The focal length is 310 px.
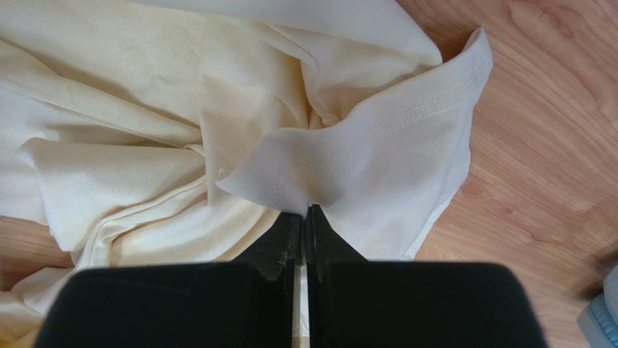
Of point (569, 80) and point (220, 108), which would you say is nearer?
point (220, 108)

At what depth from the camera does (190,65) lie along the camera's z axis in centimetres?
15.2

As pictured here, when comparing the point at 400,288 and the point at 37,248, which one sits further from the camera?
the point at 37,248

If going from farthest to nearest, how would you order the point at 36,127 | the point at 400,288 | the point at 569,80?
the point at 569,80, the point at 36,127, the point at 400,288

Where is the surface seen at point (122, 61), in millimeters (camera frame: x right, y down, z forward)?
(-88, -54, 150)

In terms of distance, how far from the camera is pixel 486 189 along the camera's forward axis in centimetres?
23.5

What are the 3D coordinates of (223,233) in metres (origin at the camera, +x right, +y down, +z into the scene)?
(-0.046, 0.035, 0.178)

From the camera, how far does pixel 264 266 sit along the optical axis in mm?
77

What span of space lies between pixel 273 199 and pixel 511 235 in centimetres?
25.2

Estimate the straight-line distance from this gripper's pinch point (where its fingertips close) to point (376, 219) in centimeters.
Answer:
3.8

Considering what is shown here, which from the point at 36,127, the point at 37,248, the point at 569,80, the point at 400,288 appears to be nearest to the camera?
the point at 400,288

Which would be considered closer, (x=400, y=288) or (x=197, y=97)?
(x=400, y=288)

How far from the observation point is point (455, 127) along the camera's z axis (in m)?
0.151

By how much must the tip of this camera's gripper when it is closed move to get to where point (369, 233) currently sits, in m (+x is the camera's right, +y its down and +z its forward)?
(0.034, 0.014, 0.011)

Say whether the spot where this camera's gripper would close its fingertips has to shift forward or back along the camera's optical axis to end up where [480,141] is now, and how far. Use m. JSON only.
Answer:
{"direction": "forward", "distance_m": 0.057}

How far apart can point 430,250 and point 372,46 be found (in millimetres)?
208

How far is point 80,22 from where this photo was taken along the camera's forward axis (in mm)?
138

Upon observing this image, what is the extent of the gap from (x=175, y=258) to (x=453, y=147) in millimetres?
172

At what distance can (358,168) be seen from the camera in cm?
14.2

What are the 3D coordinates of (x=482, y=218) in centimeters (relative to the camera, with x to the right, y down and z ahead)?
(14.7, 3.8, 25.7)

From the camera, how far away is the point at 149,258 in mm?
192

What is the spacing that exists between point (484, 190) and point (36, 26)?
286 mm

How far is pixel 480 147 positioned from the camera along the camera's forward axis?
209mm

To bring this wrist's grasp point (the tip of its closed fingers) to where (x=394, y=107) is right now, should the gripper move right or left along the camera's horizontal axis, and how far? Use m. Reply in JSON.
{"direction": "right", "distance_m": 0.041}

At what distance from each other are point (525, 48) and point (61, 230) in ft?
0.888

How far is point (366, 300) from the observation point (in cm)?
3.2

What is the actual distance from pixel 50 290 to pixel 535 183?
369 millimetres
